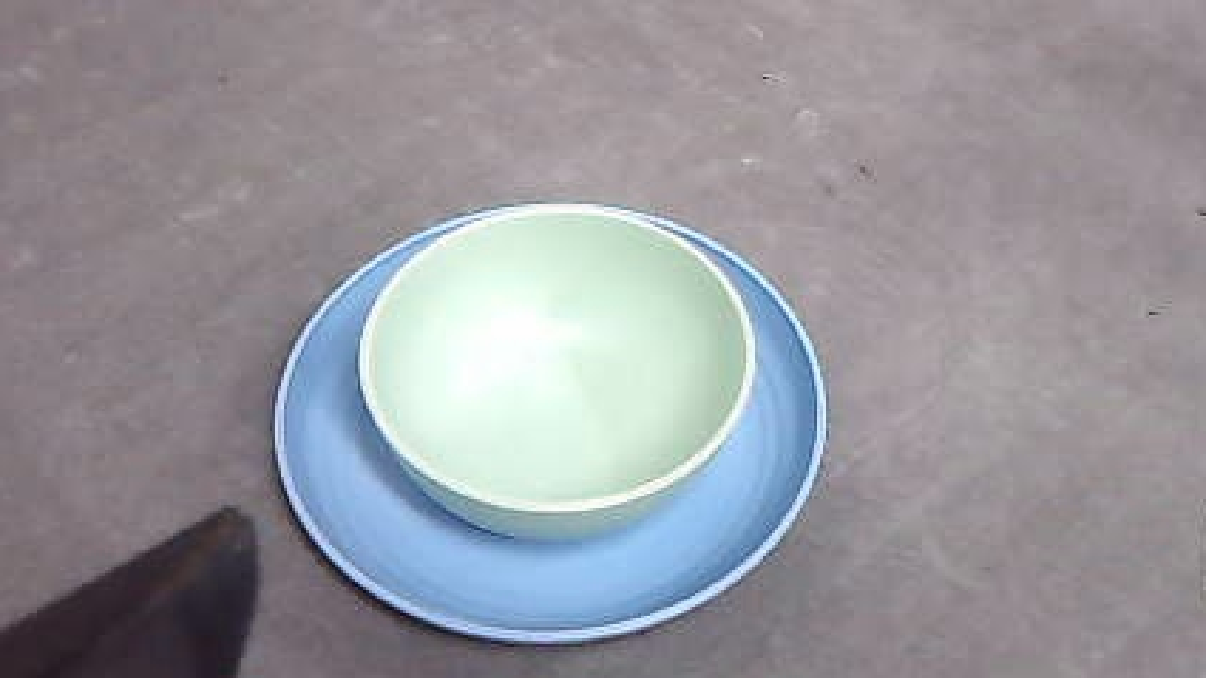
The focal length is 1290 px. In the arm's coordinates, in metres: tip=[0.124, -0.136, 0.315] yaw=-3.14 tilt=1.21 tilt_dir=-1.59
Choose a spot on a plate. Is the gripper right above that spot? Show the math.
Plate: pixel (764, 472)
Where the gripper would land: below the image
Gap right in the image ≈ 0.025 m
Gap up in the image ≈ 0.229 m
Image right, in the arm's axes = (cos(yaw), sin(yaw)) = (cos(-3.14), sin(-3.14)) = (-1.000, -0.002)
Image up, in the arm's axes = (-sin(yaw), cos(yaw)) = (0.002, -1.000)
Move = gap right × image right + gap up × image up = 0.025 × (-1.000, -0.002) + 0.229 × (0.002, -1.000) = (-0.025, -0.229) m
Target = tip + move = (0.124, -0.136) + (-0.025, -0.229) = (0.099, -0.365) m
Length of the move = √((-0.025)² + (-0.229)²) = 0.230 m
Lined up (within 0.02 m)? 0.230 ≥ 0.02, so no
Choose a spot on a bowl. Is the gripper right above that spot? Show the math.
Bowl: pixel (551, 364)
Where the gripper would land: below the image
Gap right in the image ≈ -0.060 m
Gap up in the image ≈ 0.278 m
Image right, in the arm's axes = (cos(yaw), sin(yaw)) = (cos(-3.14), sin(-3.14)) = (-1.000, -0.002)
Image up, in the arm's axes = (-sin(yaw), cos(yaw)) = (0.002, -1.000)
Move = gap right × image right + gap up × image up = -0.060 × (-1.000, -0.002) + 0.278 × (0.002, -1.000) = (0.061, -0.278) m
Target = tip + move = (0.124, -0.136) + (0.061, -0.278) = (0.185, -0.414) m
Length of the move = √(0.061² + (-0.278)²) = 0.285 m
Lined up (within 0.02 m)? 0.285 ≥ 0.02, so no
